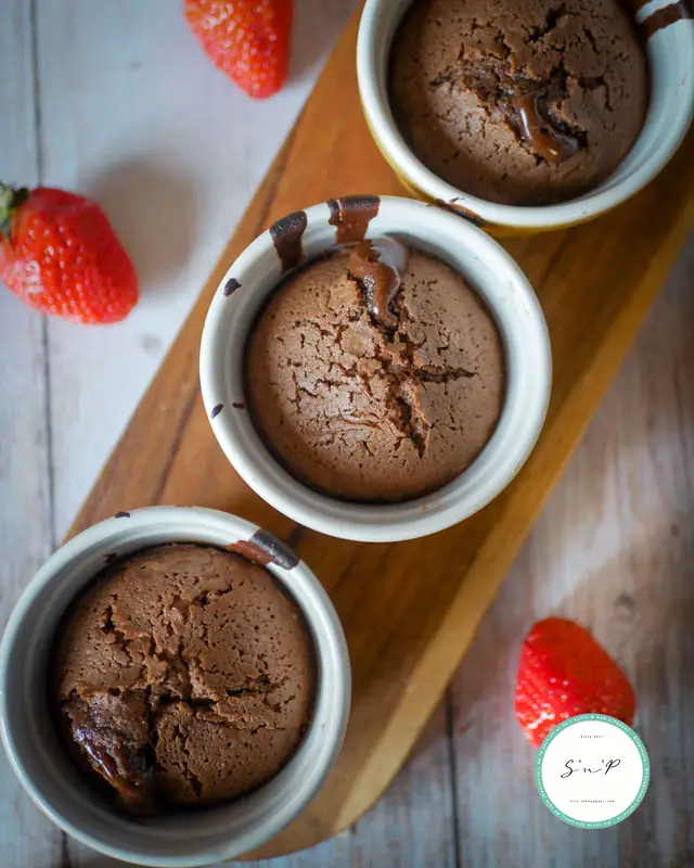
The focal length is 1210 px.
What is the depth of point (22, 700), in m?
0.303
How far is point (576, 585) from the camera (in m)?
0.351
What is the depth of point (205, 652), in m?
0.303
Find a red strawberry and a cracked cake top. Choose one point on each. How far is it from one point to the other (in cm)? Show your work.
Red strawberry: pixel (567, 679), depth ≈ 33.1 cm
Cracked cake top: pixel (184, 677), depth ≈ 30.3 cm
Gap in the image plane ≈ 10.1 cm
Depth gap = 33.1 - 30.3 = 2.8 cm
Total distance = √(gap in the image plane² + depth gap²) = √(10.1² + 2.8²) = 10.5 cm
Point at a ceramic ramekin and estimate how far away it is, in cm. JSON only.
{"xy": [435, 242], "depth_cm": 31.7}
